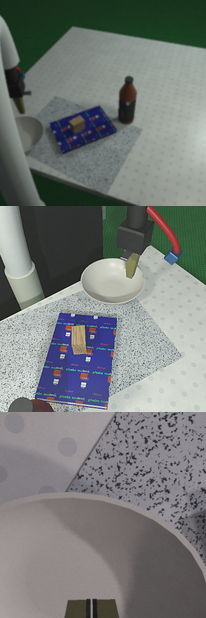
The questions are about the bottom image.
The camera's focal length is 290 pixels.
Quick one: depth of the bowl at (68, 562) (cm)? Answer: I'd estimate 20.5 centimetres.
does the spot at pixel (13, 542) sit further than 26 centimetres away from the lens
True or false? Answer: False
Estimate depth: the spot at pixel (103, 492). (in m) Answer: Looks like 0.189 metres.
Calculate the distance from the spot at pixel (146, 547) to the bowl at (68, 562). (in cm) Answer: It's about 5.6 centimetres.
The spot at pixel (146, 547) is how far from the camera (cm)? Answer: About 19.2 centimetres from the camera.
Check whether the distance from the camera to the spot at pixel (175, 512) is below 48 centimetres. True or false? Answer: True
